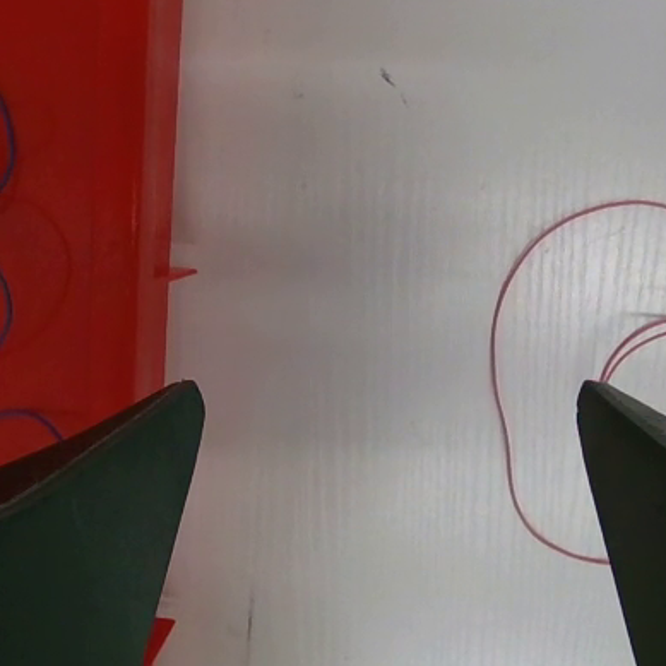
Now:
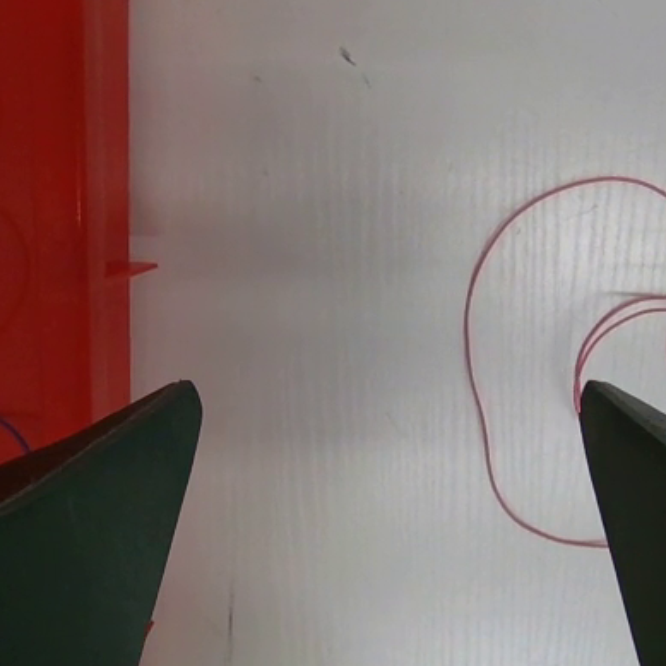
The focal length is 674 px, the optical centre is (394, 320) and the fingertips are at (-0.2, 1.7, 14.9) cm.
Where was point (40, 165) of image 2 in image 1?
[100, 170]
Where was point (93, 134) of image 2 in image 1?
[150, 142]
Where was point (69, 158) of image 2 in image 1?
[127, 164]
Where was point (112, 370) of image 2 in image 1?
[153, 371]
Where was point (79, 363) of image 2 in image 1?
[126, 360]
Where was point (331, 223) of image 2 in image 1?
[365, 236]
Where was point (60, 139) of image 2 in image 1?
[120, 146]
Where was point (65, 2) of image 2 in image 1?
[132, 17]
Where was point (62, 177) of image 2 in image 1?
[120, 182]
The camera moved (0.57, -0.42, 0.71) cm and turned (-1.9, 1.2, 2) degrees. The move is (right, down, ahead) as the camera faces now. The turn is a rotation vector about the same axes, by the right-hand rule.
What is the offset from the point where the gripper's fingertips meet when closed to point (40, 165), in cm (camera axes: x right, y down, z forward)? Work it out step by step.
Match in image 1: (100, 170)
Lens distortion: small
Corrected for the turn = (100, 170) rotated by (1.9, -1.2, -2) degrees = (75, 156)
Disparity in x = 75 - 40 = 35 px
Pixels from centre = 75 - 394 = -319 px
Depth = (focal length * move right - pixels from centre * move ahead) / disparity = (674 * 0.57 - (-319) * 0.71) / 35 = (384.18 - (-226.49)) / 35 = 610.67 / 35 = 17.4 cm
Right of the camera ~ -9.3 cm
Down from the camera ~ -4.1 cm
From the fingertips = (right, down, depth) - fingertips = (-9.3, -4.1, 17.4) - (-0.2, 1.7, 14.9) = (-9.1, -5.8, 2.5) cm
If I closed now, would that point be between the fingertips? no
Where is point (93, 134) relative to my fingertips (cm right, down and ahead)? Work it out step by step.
Match in image 1: (150, 142)
Lens distortion: small
Corrected for the turn = (150, 142) rotated by (1.9, -1.2, -2) degrees = (125, 125)
Disparity in x = 125 - 93 = 32 px
Pixels from centre = 125 - 394 = -269 px
Depth = (focal length * move right - pixels from centre * move ahead) / disparity = (674 * 0.57 - (-269) * 0.71) / 32 = (384.18 - (-190.99)) / 32 = 575.17 / 32 = 18.0 cm
Right of the camera = (x - centre x) * depth / focal length = (93 - 394) * 18.0 / 674 = -8.0 cm
Down from the camera = (y - centre y) * depth / focal length = (134 - 320) * 18.0 / 674 = -5.0 cm
From the fingertips = (right, down, depth) - fingertips = (-8.0, -5.0, 18.0) - (-0.2, 1.7, 14.9) = (-7.8, -6.7, 3.1) cm
If I closed now, would that point be between the fingertips? no
